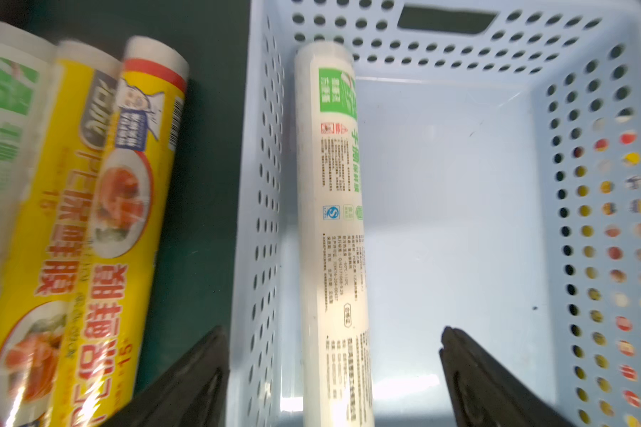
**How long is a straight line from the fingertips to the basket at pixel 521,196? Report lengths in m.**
~0.213 metres.

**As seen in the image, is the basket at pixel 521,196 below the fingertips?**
No.

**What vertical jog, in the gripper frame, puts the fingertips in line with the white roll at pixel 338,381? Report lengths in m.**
Down 0.062 metres.

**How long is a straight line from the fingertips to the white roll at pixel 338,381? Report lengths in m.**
~0.066 metres.

